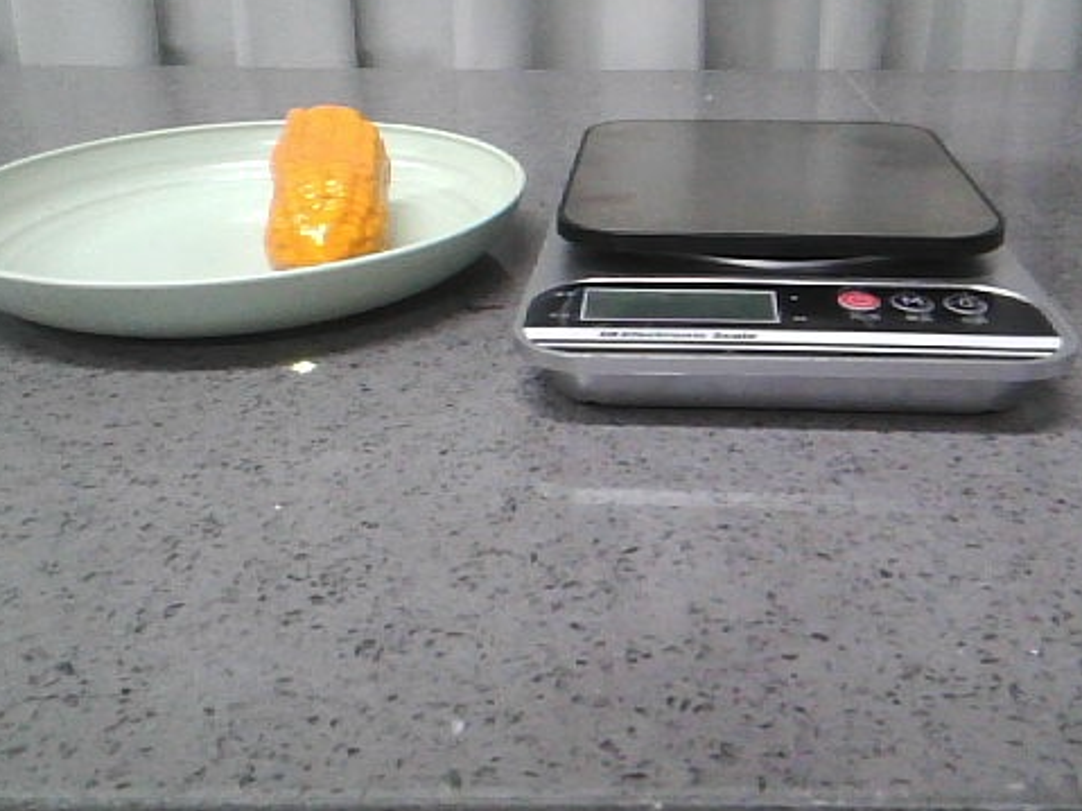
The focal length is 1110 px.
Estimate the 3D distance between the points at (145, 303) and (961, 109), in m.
0.67
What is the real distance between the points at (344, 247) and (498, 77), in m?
0.47
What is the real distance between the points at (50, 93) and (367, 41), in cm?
21.8
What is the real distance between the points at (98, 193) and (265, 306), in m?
0.18
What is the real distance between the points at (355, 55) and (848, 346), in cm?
59.4
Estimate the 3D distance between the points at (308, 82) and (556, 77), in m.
0.18
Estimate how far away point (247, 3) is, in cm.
75.0
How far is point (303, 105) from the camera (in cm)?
77.1
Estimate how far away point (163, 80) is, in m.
0.79
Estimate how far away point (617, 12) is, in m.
0.77
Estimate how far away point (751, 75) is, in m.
0.84
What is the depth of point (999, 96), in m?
0.82
